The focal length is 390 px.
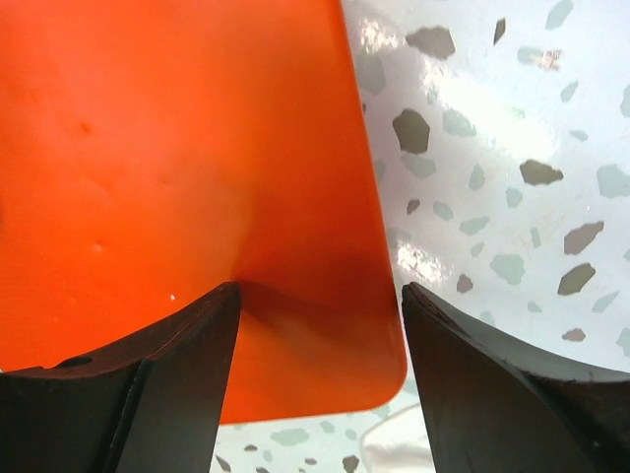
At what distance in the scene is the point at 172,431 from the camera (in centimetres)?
8.5

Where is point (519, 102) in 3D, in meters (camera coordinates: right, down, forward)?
(0.086, -0.061, 0.168)

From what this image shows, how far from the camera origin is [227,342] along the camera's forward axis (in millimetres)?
132

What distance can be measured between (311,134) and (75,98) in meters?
0.081

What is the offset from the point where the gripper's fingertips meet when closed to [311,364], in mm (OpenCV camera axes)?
(-3, 32, 9)

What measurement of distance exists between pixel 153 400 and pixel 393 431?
0.212 meters

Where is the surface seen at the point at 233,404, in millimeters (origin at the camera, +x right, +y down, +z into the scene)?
(-39, 71, 170)

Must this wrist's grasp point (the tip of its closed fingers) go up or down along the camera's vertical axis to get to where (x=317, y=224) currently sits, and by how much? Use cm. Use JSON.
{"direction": "up", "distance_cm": 2.4}

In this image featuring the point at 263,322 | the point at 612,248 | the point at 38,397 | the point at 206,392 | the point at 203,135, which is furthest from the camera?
the point at 612,248

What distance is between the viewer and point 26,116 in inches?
5.24

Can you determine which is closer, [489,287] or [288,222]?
[288,222]

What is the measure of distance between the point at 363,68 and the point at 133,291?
136 mm

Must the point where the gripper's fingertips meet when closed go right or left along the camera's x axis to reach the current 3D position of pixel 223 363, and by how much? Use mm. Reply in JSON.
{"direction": "left", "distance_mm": 31}

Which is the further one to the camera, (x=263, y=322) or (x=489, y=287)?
(x=489, y=287)

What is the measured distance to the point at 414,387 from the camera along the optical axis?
0.236m

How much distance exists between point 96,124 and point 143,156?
1.9 cm

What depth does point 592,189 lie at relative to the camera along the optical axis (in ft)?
0.582

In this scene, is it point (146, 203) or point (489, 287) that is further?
point (489, 287)

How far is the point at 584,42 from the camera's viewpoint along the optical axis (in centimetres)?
15.6

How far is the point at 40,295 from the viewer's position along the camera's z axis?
0.524 feet

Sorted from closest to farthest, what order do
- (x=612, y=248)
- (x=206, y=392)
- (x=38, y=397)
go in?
(x=38, y=397), (x=206, y=392), (x=612, y=248)

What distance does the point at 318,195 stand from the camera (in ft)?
0.440

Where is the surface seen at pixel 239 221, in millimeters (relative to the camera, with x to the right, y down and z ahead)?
(-30, -8, 140)

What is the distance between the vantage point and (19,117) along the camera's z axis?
0.437 ft

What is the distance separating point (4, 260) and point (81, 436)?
5.40 inches

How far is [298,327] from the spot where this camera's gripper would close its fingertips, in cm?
1.8
